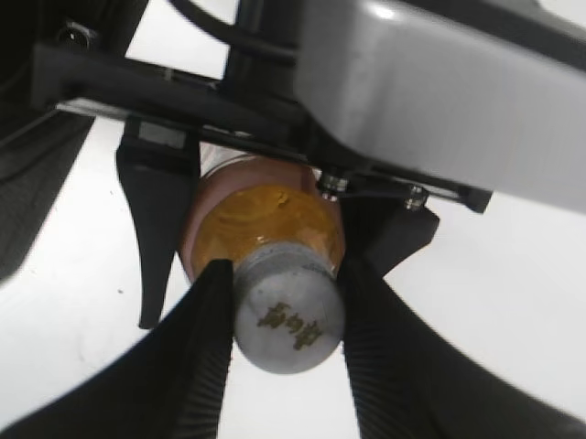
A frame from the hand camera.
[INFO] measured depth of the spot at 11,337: 31.7cm
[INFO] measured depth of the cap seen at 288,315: 10.7cm
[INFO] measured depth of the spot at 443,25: 6.0cm
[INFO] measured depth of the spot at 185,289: 33.4cm
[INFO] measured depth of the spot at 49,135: 27.6cm
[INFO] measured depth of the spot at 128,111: 12.8cm
